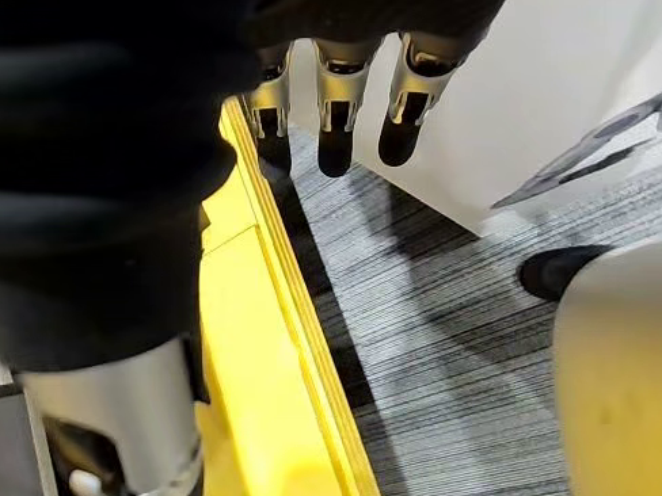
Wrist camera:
depth of point (335,308)	67cm.
range offset point (646,71) behind point (429,2)	15cm.
depth margin the floor at (442,346) over point (285,21)	53cm.
point (550,311) depth from viewpoint	53cm.
